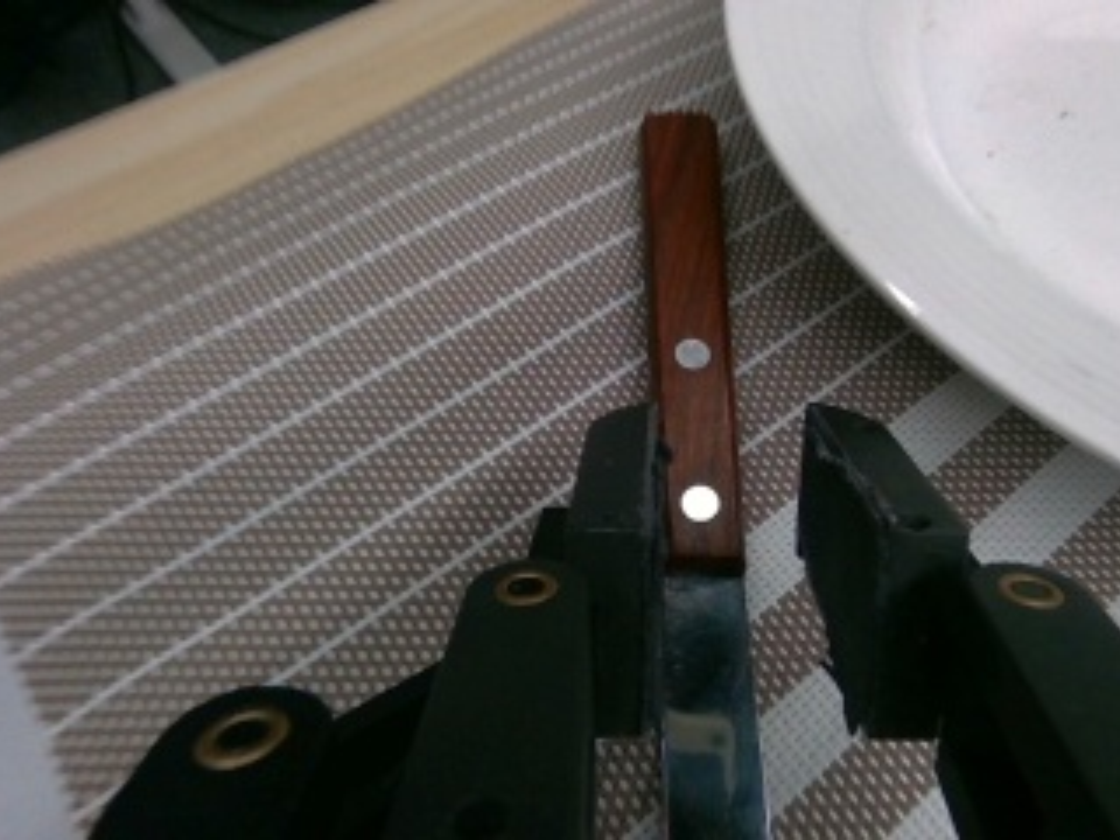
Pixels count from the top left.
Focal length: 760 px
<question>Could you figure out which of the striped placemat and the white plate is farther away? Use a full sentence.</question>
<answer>In terms of distance to the camera, between the striped placemat and the white plate the larger belongs to the white plate.</answer>
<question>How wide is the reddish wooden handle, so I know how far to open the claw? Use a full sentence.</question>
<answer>To fit around the reddish wooden handle, the fingers should spread 0.013 metres.</answer>
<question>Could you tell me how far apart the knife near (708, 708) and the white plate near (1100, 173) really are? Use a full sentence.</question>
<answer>The real-world distance between the knife near (708, 708) and the white plate near (1100, 173) is approximately 0.140 metres.</answer>
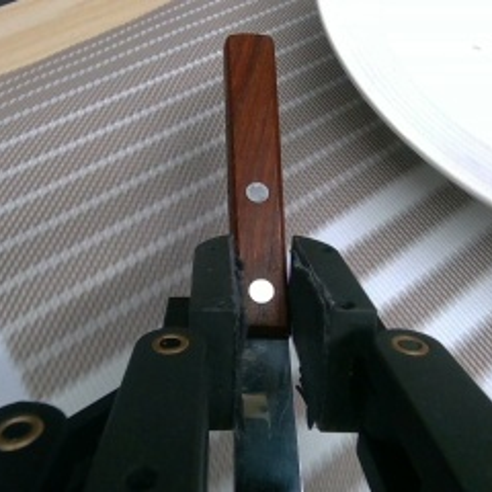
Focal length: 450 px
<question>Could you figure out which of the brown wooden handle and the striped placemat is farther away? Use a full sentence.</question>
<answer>In terms of distance to the camera, between the brown wooden handle and the striped placemat the larger belongs to the striped placemat.</answer>
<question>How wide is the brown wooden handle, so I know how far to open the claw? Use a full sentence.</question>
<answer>To fit around the brown wooden handle, the fingers should spread 0.012 metres.</answer>
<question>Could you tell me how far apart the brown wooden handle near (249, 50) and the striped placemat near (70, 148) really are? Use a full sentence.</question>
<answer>The real-world distance between the brown wooden handle near (249, 50) and the striped placemat near (70, 148) is approximately 0.077 metres.</answer>
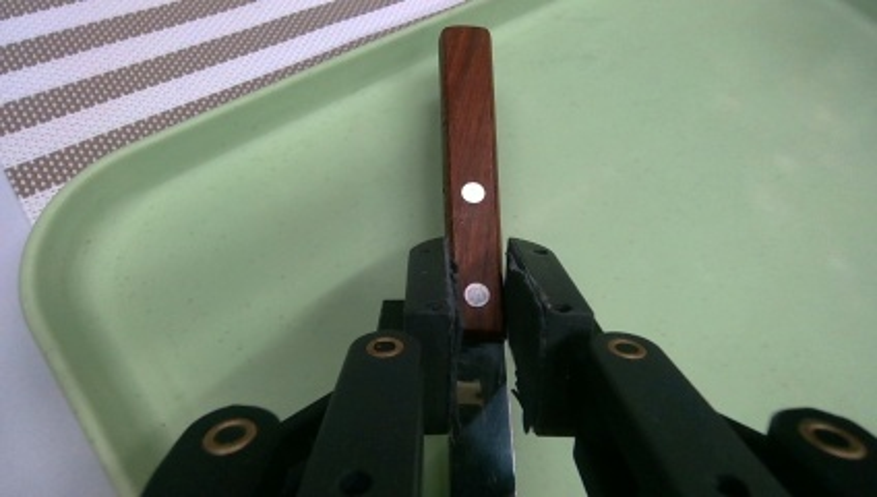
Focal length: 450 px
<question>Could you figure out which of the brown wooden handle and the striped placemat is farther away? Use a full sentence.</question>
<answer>In terms of distance to the camera, between the brown wooden handle and the striped placemat the larger belongs to the striped placemat.</answer>
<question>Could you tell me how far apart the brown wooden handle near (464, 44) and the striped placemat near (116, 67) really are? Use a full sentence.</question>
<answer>The real-world distance between the brown wooden handle near (464, 44) and the striped placemat near (116, 67) is approximately 0.112 metres.</answer>
